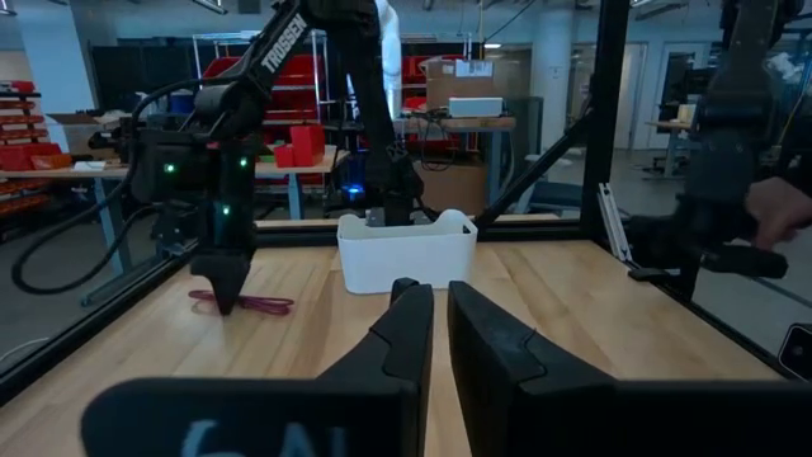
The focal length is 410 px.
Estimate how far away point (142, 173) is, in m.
0.42
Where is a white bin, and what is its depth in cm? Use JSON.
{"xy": [424, 253], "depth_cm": 55.5}
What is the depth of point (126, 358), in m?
0.43
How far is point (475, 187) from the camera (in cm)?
257.1
